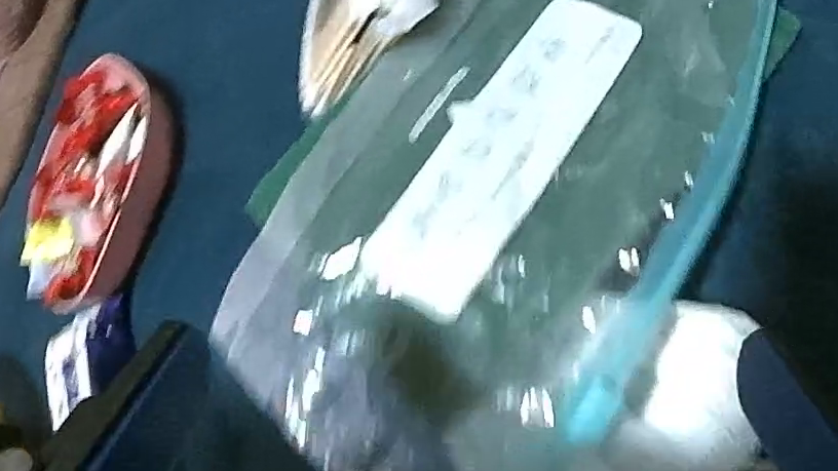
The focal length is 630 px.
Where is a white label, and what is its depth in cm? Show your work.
Location: (527, 164)
Endpoints: (400, 298), (598, 5)
Size in pixels = sqrt((598 - 400)^2 + (298 - 5)^2) = 354 px
Real size ≈ 9.8 cm
Depth = focal length * real size / size in pixels = 630 * 9.8 / 354 = 17.4 cm
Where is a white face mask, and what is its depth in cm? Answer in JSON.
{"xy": [669, 462], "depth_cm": 13.8}
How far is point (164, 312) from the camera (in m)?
0.284
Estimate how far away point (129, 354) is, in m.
0.296
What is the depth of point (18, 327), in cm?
39.1
